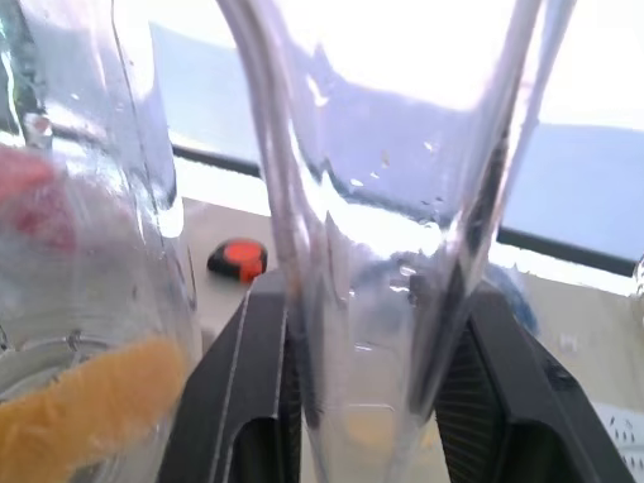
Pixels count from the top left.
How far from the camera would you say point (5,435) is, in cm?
9.1 centimeters
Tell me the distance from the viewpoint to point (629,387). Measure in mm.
491 millimeters
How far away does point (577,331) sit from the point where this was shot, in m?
0.557 meters
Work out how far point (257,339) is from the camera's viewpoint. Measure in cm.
6.8 centimeters
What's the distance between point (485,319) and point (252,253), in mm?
513 millimeters
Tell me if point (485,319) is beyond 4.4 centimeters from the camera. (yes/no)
yes
